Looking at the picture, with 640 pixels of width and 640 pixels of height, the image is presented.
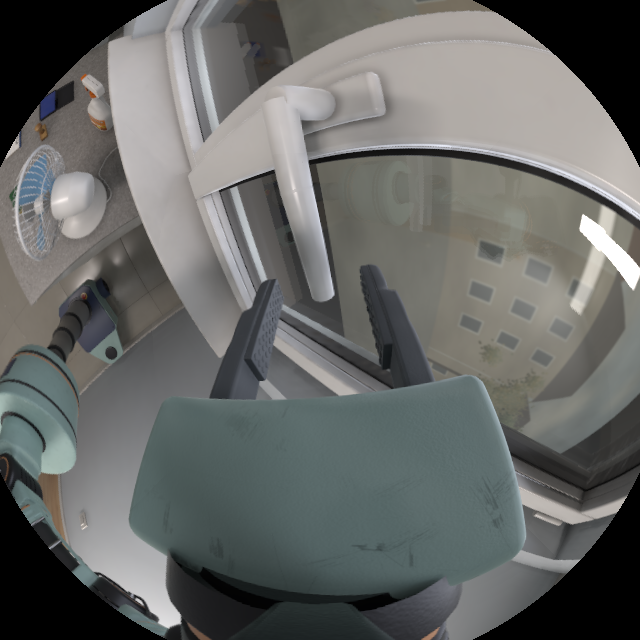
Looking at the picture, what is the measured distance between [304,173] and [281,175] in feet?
0.04

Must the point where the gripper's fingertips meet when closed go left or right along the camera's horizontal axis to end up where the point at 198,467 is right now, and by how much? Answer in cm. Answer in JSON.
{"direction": "left", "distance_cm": 2.6}

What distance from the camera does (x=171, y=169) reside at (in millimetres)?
301

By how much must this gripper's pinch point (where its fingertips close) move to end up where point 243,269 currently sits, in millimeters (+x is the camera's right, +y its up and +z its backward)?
(-169, 83, -309)

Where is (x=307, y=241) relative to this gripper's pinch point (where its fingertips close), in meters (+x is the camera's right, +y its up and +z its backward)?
(-0.007, 0.013, 0.024)

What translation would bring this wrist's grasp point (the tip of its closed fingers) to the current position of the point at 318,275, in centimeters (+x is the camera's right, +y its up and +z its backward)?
(-0.1, -0.3, 0.9)

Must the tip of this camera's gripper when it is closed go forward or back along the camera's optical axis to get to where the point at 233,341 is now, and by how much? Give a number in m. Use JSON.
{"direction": "back", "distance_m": 0.047}

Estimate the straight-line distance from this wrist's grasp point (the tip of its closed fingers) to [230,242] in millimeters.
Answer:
346

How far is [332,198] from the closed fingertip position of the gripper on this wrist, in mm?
2392

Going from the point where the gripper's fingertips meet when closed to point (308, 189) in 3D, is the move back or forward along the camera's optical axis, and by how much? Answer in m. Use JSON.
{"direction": "back", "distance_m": 0.041}

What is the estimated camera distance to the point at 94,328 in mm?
834

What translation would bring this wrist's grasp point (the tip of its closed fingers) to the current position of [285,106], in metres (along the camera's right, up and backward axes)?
(-0.016, 0.068, 0.071)

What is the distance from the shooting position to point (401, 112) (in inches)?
2.55

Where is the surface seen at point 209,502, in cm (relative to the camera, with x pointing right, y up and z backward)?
(-2.1, -3.5, -2.6)

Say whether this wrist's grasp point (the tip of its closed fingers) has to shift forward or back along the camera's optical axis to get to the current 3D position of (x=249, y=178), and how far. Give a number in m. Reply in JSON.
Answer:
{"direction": "forward", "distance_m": 0.110}

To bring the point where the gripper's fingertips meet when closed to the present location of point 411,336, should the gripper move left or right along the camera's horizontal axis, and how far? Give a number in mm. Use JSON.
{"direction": "right", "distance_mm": 32}

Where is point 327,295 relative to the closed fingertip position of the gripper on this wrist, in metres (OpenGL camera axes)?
(0.005, -0.013, -0.002)

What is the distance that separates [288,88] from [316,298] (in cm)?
12.3

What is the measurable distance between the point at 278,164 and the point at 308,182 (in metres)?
0.02

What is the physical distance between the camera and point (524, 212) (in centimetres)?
86.4
